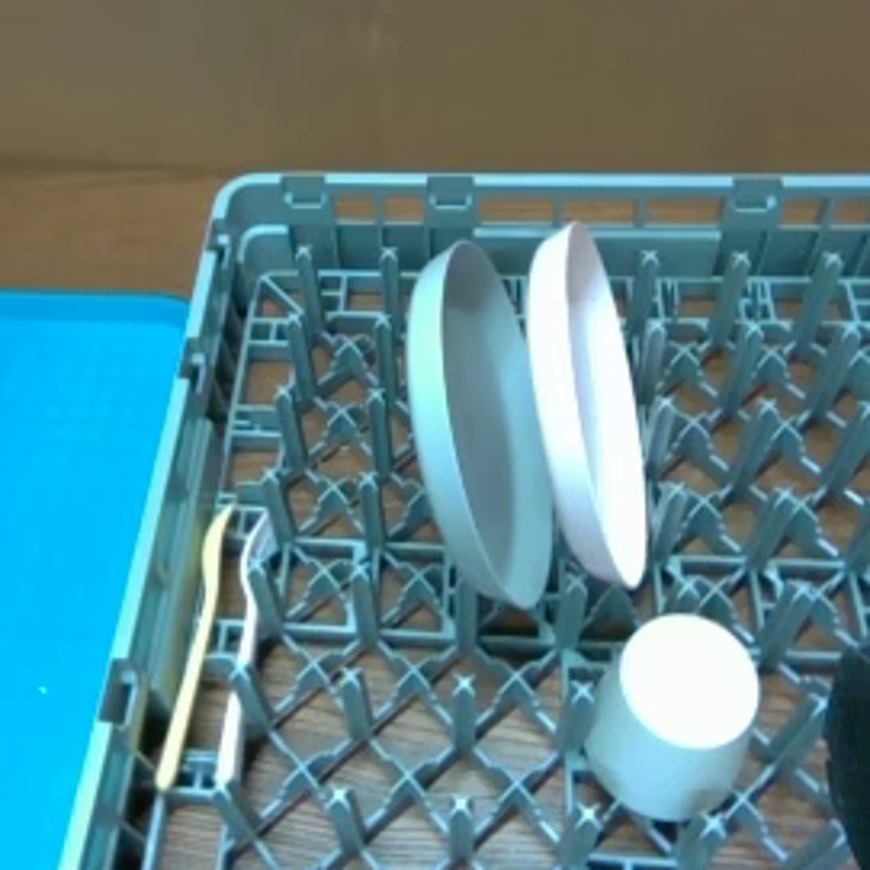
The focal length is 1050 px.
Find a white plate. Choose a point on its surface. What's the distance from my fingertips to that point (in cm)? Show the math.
Where the fingertips would meet: pixel (334, 692), depth: about 9.5 cm
White plate: pixel (608, 553), depth: about 46.8 cm
Forward = object depth - fingertip depth = 46.8 - 9.5 = 37.3 cm
Right of the fingertips: about 12.2 cm
Down from the fingertips: about 7.5 cm
Distance = sqrt(forward^2 + right^2 + down^2) = sqrt(37.3^2 + 12.2^2 + 7.5^2) = 40.0 cm
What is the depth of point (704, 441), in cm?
62.1
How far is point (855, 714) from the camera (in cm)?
9.1
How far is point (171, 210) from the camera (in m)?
0.82
